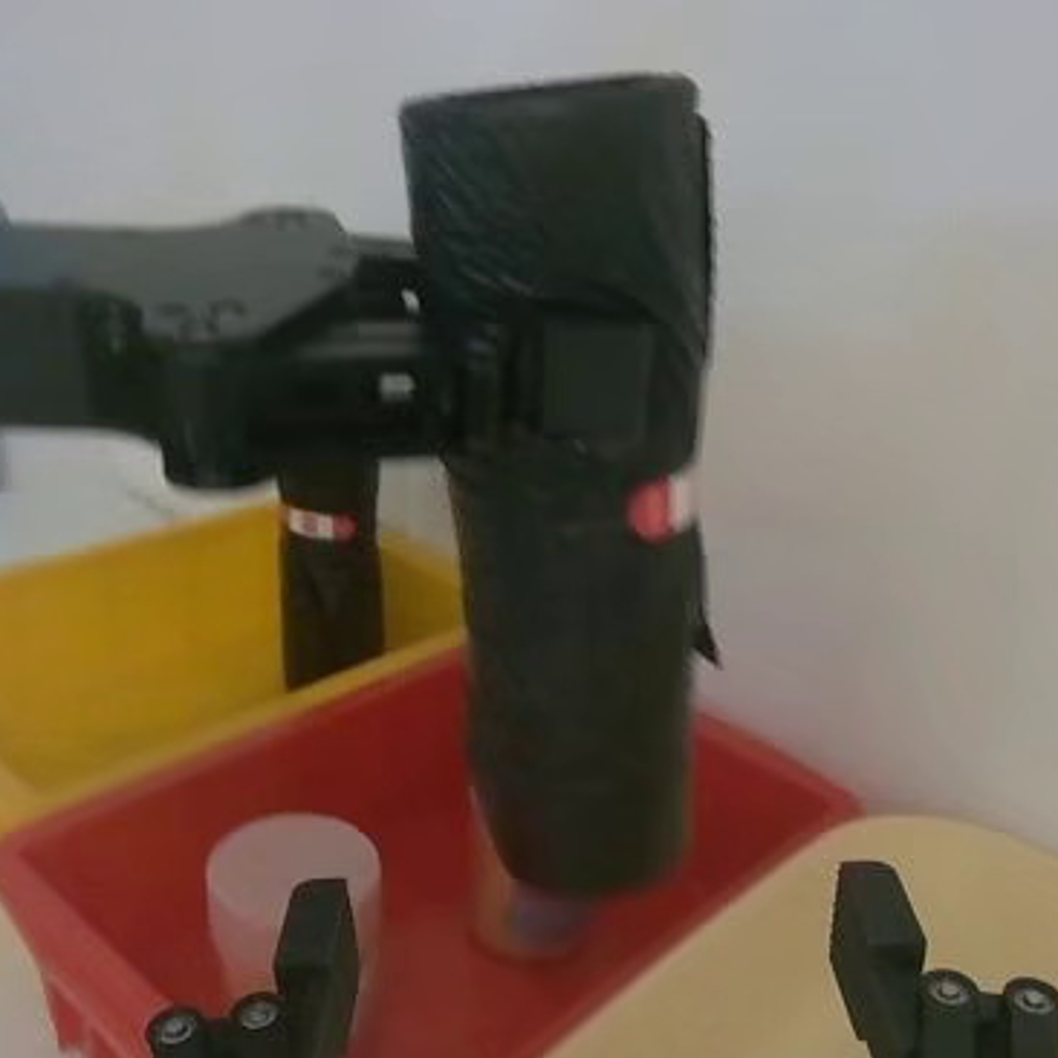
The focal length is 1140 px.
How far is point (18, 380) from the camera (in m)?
0.198
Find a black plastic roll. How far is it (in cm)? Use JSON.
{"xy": [559, 200], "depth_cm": 18.2}
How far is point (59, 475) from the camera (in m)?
0.822
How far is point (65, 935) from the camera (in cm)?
31.5
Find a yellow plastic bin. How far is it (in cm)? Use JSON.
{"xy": [27, 686], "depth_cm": 51.2}
